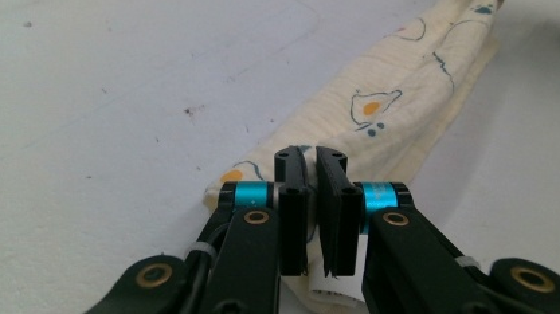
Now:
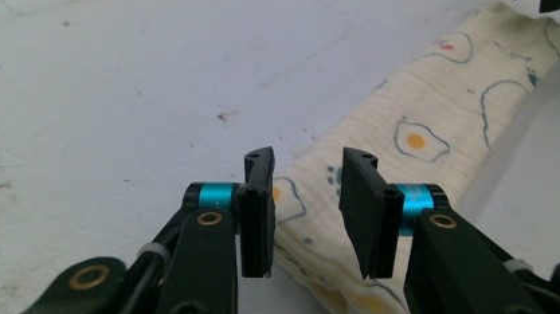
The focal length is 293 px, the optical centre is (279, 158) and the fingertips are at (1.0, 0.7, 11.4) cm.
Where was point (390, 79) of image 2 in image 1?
[349, 64]
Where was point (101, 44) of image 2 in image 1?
[65, 44]
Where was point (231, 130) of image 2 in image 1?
[198, 124]
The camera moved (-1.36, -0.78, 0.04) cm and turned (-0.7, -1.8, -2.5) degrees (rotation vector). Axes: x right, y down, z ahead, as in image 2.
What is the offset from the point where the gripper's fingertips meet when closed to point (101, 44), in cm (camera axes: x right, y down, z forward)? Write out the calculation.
Match in image 1: (65, 44)
Lens distortion: small
With the camera's turn undone = (65, 44) rotated by (0.7, 1.8, 2.5) degrees = (83, 34)
Disparity in x = 83 − 101 = -18 px
Pixels from centre = 83 − 279 = -196 px
Depth = (focal length × move right − pixels from centre × move ahead) ÷ disparity = (293 × (-1.36) − (-196) × 0.04) ÷ (-18) = (-398.48 − (-7.84)) ÷ (-18) = -390.64 ÷ (-18) = 21.7 cm
Right of the camera ≈ -13.4 cm
Down from the camera ≈ -8.5 cm
Offset = (right, down, depth) − fingertips = (-13.4, -8.5, 21.7) − (1.0, 0.7, 11.4) = (-14.4, -9.2, 10.3) cm
Would the fingertips close on that exact spot? no
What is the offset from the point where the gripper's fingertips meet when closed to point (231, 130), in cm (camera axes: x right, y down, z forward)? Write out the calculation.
Match in image 1: (198, 124)
Lens distortion: small
With the camera's turn undone = (198, 124) rotated by (0.7, 1.8, 2.5) degrees = (209, 117)
Disparity in x = 209 − 231 = -22 px
Pixels from centre = 209 − 279 = -70 px
Depth = (focal length × move right − pixels from centre × move ahead) ÷ disparity = (293 × (-1.36) − (-70) × 0.04) ÷ (-22) = (-398.48 − (-2.8)) ÷ (-22) = -395.68 ÷ (-22) = 18.0 cm
Right of the camera = (x − centre x) × depth ÷ focal length = (231 − 279) × 18.0 ÷ 293 = -2.9 cm
Down from the camera = (y − centre y) × depth ÷ focal length = (130 − 158) × 18.0 ÷ 293 = -1.7 cm
Offset = (right, down, depth) − fingertips = (-2.9, -1.7, 18.0) − (1.0, 0.7, 11.4) = (-3.9, -2.4, 6.6) cm
Would the fingertips close on that exact spot? no
